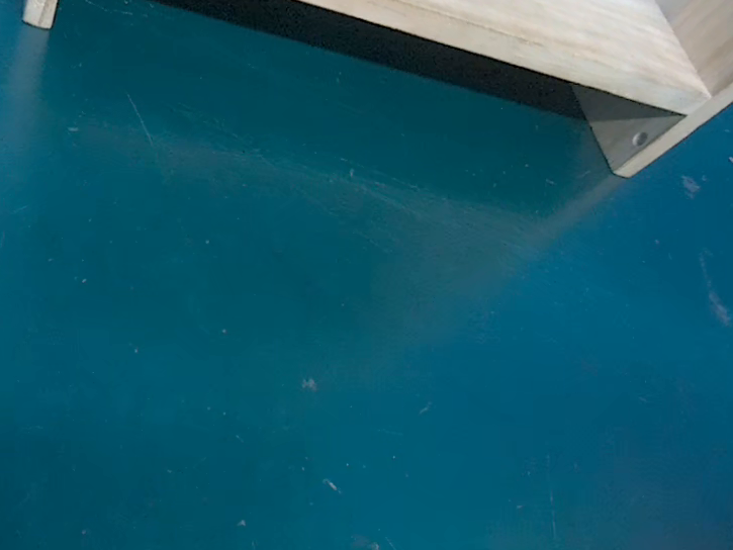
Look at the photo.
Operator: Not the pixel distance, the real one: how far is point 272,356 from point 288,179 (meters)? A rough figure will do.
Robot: 0.09 meters.
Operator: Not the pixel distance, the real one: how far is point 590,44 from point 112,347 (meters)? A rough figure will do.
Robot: 0.31 meters.
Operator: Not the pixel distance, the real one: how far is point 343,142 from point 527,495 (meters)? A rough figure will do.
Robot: 0.18 meters.
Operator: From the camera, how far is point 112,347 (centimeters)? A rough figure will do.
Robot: 24 centimeters.
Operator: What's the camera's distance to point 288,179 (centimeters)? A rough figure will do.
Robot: 34 centimeters.
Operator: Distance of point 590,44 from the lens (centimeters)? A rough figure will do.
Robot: 43 centimeters.
